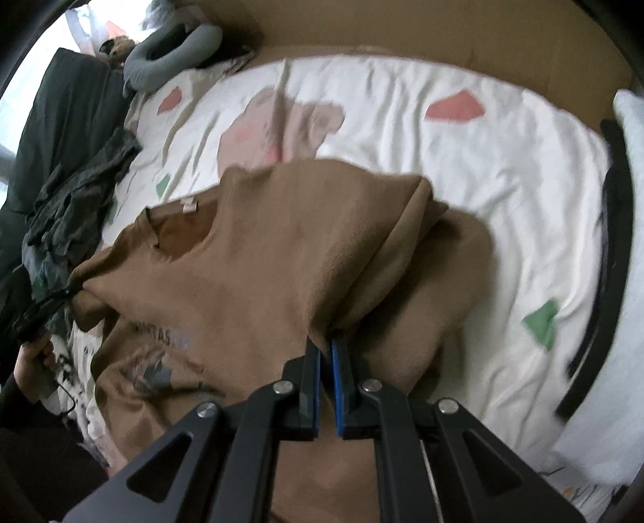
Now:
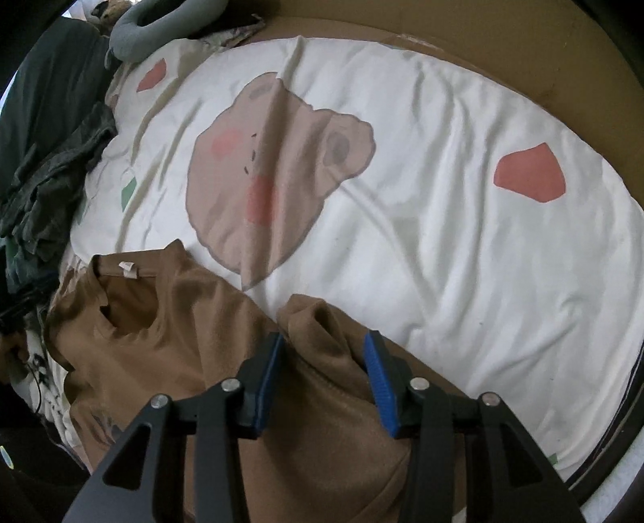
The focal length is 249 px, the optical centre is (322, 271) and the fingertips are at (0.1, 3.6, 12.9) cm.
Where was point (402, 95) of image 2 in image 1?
[360, 84]
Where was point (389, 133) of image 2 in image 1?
[352, 107]
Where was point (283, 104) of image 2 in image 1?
[282, 104]
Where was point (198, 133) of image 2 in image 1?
[221, 132]
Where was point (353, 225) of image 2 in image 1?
[337, 155]
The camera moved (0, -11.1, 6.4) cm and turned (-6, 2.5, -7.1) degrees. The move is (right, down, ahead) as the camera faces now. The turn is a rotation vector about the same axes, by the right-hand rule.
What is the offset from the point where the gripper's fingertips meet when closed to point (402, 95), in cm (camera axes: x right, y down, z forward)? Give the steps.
Same point in image 1: (360, 84)
Lens distortion: too large to triangulate
Depth by eye ≈ 17.1 cm
Right of the camera ≈ 7.1 cm
Down from the camera ≈ -15.8 cm
From the fingertips = (right, down, depth) - fingertips = (7.1, -15.8, 17.1) - (0.1, 3.6, 12.9) = (7.0, -19.4, 4.2) cm
Between the fingers? no
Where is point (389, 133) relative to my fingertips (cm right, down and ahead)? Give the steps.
Same point in image 1: (352, 107)
Lens distortion: too large to triangulate
Depth by eye ≈ 16.7 cm
Right of the camera ≈ 5.2 cm
Down from the camera ≈ -10.8 cm
From the fingertips = (right, down, depth) - fingertips = (5.2, -10.8, 16.7) - (0.1, 3.6, 12.9) = (5.1, -14.4, 3.8) cm
Between the fingers? no
